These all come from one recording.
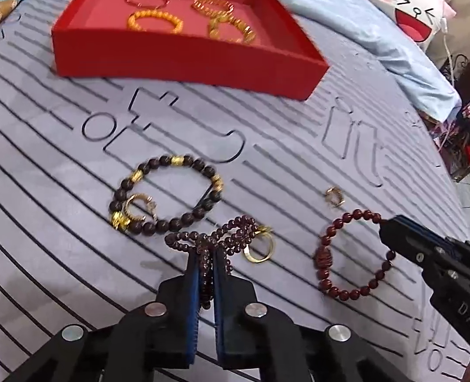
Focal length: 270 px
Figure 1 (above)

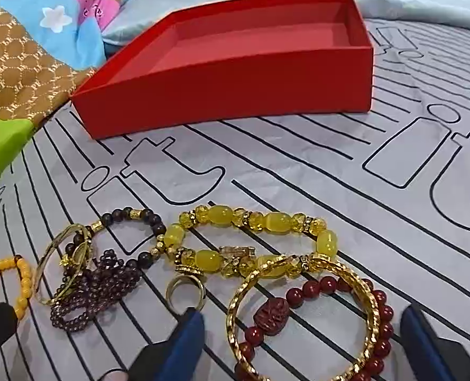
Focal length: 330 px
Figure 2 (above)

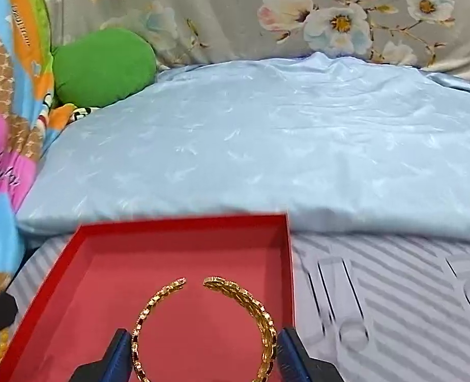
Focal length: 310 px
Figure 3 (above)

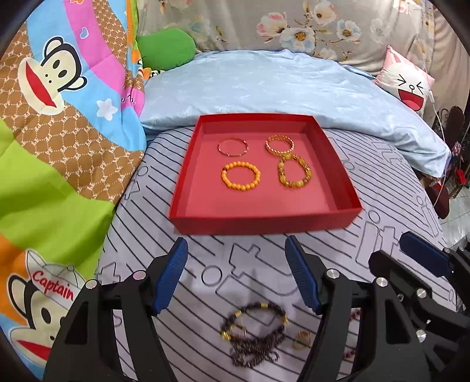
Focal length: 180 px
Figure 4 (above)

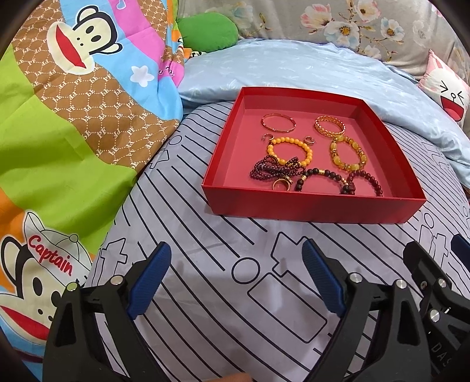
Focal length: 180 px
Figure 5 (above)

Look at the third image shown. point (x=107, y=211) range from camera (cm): 38.1
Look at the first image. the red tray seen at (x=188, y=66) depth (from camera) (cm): 20.5
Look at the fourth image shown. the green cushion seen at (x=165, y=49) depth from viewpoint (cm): 65.3
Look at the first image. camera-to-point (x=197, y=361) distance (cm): 12.6
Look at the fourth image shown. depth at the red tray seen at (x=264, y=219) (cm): 19.8
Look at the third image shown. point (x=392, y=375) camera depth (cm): 19.8
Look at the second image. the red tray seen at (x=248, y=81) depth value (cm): 21.5
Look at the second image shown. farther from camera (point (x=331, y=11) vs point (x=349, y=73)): point (x=331, y=11)
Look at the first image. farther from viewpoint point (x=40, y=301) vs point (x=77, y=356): point (x=40, y=301)
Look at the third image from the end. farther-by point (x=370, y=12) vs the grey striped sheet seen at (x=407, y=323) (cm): 59.6
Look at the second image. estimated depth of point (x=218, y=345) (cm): 12.9
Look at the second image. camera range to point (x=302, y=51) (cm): 19.0
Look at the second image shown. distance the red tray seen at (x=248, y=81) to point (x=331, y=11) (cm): 24.4
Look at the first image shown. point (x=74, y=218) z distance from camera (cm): 13.8
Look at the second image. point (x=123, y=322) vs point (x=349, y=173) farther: point (x=349, y=173)
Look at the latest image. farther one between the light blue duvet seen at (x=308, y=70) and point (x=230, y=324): light blue duvet seen at (x=308, y=70)
